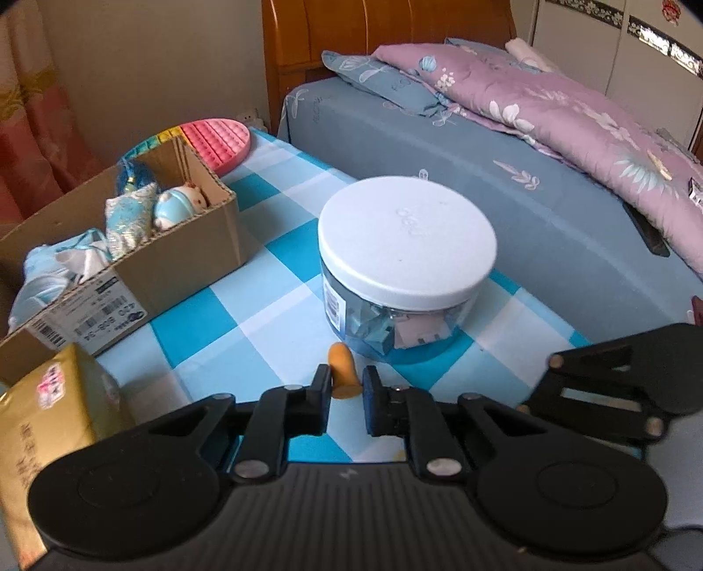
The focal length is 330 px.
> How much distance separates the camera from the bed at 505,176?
0.557 m
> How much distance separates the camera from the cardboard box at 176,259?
0.193 m
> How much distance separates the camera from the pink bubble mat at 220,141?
0.366 m
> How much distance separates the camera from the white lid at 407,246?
0.160 m
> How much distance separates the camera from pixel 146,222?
0.202 m
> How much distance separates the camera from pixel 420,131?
0.663 m
